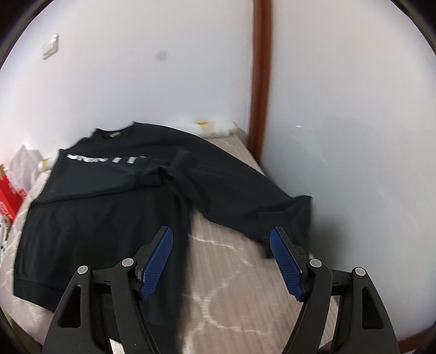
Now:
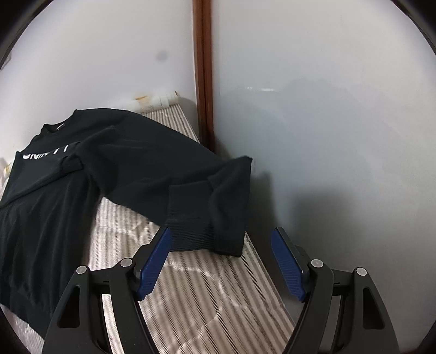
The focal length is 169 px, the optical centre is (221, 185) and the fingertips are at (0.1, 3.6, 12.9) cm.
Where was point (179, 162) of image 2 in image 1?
[258, 193]
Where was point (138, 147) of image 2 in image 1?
[219, 175]
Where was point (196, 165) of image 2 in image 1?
[272, 197]
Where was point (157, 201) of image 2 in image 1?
[252, 223]
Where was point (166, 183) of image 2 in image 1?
[255, 210]
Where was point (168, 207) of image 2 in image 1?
[261, 228]
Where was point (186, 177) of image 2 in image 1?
[269, 207]
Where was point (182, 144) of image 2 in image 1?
[256, 178]
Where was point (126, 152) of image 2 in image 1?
[210, 178]
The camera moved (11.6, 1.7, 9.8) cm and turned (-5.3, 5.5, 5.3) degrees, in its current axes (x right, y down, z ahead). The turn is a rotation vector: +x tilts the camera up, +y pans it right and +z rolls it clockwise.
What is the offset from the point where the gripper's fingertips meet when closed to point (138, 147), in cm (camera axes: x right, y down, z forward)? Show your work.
In image 1: (219, 175)
Lens distortion: too large to triangulate
Depth by eye ≈ 29.5 cm
Right of the camera ≈ -16.3 cm
Down from the camera ≈ -7.4 cm
Offset = (right, down, depth) - fingertips = (-16.3, -7.4, 29.5) - (0.1, 3.6, 12.9) = (-16.4, -11.0, 16.6) cm
If I closed now, would that point be between the fingertips? no
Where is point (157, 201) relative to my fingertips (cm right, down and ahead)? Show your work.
In image 1: (252, 223)
Lens distortion: small
Corrected for the turn = (252, 223) rotated by (5.3, -5.5, -5.3) degrees = (238, 204)
Parallax in x = 238 - 157 = 81 px
Pixels from centre = 238 - 221 = 17 px
Depth = (focal length · move right - pixels from centre · move ahead) / parallax = (169 · 11.6 - 17 · 9.8) / 81 = (1960.4 - 166.6) / 81 = 1793.8 / 81 = 22.1 cm
Right of the camera ≈ -8.9 cm
Down from the camera ≈ 2.1 cm
Offset = (right, down, depth) - fingertips = (-8.9, 2.1, 22.1) - (0.1, 3.6, 12.9) = (-9.0, -1.5, 9.2) cm
If I closed now, would that point be between the fingertips? no
